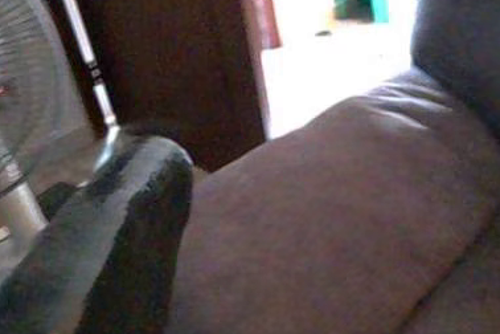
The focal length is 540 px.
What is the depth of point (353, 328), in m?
0.501
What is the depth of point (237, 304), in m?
0.471
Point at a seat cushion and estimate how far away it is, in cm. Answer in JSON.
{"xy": [318, 240], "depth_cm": 53.2}
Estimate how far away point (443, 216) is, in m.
0.630
